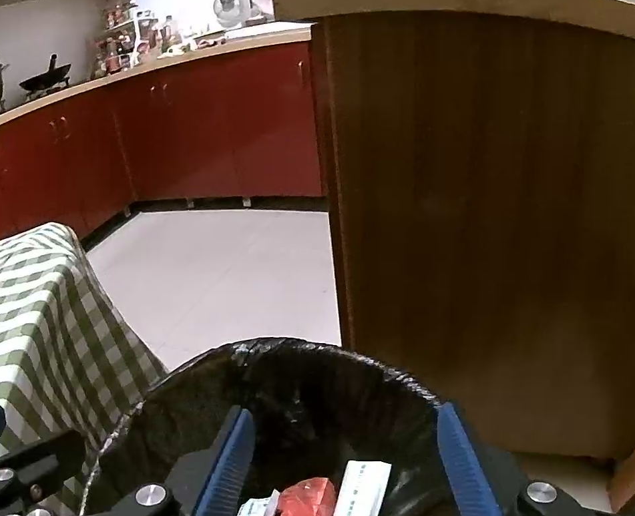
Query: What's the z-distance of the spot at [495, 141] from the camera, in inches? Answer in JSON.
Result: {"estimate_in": 15.6}
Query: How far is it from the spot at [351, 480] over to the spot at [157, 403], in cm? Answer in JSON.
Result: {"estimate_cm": 13.6}
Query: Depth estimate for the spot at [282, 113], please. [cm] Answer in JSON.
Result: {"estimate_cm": 160.2}
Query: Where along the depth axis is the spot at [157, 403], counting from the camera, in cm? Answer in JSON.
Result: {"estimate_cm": 24.4}
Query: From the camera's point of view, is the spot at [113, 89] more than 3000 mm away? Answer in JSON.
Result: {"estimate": false}
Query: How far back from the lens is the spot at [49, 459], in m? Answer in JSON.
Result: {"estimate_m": 0.108}
